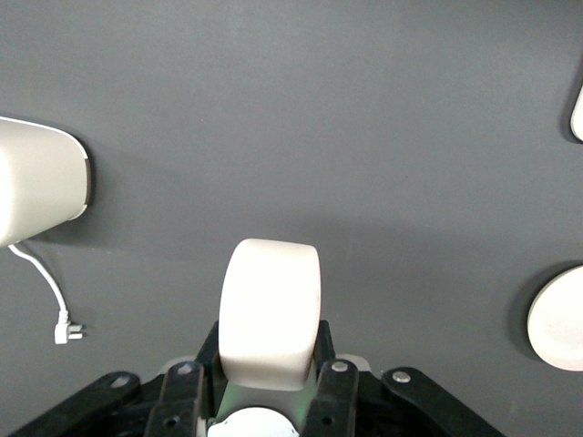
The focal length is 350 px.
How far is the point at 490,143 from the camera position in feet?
1.67

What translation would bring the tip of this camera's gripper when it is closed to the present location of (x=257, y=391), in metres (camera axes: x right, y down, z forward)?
(-0.057, 0.246, 0.474)

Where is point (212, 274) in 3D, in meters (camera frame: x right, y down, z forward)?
(-0.132, 0.084, 0.572)

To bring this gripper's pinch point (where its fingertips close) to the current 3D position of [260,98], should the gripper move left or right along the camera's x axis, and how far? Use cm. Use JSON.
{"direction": "left", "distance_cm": 3.8}

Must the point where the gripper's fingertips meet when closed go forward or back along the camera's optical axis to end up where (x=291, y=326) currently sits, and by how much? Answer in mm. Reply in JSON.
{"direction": "back", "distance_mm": 33}

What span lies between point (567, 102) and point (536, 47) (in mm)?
91

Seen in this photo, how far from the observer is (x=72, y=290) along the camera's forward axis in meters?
0.58

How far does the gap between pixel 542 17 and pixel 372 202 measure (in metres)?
0.33

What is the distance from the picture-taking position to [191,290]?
581 millimetres

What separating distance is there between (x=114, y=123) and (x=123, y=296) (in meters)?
0.28

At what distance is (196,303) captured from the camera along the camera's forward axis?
0.59 meters

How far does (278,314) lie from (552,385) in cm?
73.5

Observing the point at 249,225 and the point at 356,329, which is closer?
the point at 249,225

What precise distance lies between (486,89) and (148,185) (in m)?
0.51

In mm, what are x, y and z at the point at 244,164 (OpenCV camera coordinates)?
(-73, -85, 519)

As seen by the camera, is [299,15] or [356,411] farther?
[299,15]

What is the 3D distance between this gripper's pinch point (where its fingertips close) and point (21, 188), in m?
0.38

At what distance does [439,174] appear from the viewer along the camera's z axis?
0.52 metres

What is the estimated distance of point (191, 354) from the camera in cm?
61.8

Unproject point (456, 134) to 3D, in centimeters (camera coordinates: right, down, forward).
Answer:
(23.3, -12.7, 50.4)

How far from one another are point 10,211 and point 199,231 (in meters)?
0.23

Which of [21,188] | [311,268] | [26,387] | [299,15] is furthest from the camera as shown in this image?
[26,387]

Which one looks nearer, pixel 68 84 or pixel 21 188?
pixel 21 188

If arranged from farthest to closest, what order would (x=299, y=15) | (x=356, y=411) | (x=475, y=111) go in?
(x=475, y=111) > (x=299, y=15) > (x=356, y=411)

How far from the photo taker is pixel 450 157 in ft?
1.68

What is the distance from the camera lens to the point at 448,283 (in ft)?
1.88

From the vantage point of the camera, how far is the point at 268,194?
53.2 cm
